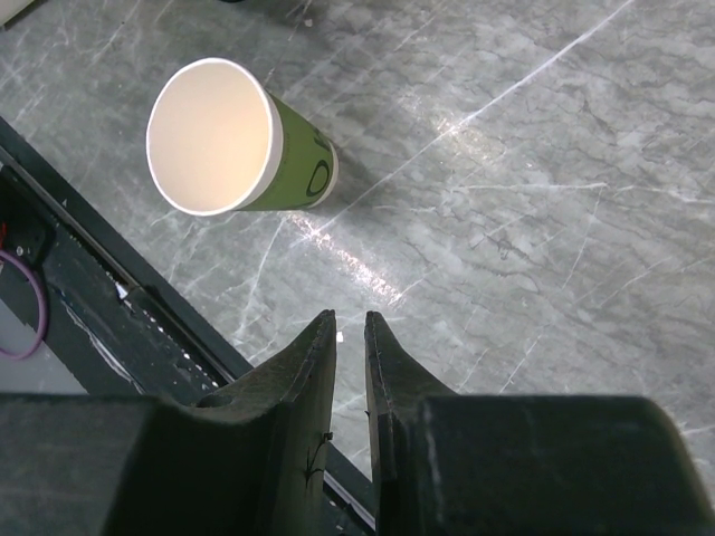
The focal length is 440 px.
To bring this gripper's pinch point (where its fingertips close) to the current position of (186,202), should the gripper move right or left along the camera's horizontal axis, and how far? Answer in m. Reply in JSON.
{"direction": "left", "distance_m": 0.098}

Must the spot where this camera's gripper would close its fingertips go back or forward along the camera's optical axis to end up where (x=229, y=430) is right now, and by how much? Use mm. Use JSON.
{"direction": "back", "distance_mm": 106}

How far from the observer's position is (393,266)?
0.32m

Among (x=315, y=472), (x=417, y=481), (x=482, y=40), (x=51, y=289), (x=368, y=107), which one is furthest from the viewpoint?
(x=51, y=289)

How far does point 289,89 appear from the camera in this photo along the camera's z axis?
34.7 cm

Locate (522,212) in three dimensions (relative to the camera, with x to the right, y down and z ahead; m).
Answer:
(0.101, -0.034, 0.284)

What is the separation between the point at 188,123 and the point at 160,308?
0.22 m

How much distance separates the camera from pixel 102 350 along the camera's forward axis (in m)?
0.43

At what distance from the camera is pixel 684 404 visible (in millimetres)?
253

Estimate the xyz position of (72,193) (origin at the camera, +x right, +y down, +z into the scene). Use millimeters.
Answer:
(-308, -75, 456)

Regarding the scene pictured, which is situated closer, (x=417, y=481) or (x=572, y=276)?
(x=417, y=481)

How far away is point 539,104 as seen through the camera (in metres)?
0.28

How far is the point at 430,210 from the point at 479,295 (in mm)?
67

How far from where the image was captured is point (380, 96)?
0.32m

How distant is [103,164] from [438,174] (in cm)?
33.8

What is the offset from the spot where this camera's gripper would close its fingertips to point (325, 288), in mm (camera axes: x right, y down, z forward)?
(-26, -1, 191)

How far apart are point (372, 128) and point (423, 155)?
0.04 metres

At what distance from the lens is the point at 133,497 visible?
0.03m

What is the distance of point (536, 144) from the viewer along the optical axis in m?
0.28

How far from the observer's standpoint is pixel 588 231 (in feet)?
0.88

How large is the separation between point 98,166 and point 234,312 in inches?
8.47

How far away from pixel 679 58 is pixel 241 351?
365mm

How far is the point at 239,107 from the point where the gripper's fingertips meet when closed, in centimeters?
18.0

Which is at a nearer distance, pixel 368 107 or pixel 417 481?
pixel 417 481

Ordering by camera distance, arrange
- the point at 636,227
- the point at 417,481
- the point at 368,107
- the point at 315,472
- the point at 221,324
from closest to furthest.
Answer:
the point at 417,481 < the point at 315,472 < the point at 636,227 < the point at 368,107 < the point at 221,324

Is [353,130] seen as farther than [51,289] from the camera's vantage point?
No

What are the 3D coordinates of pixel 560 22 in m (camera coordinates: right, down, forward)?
(0.121, -0.152, 0.272)
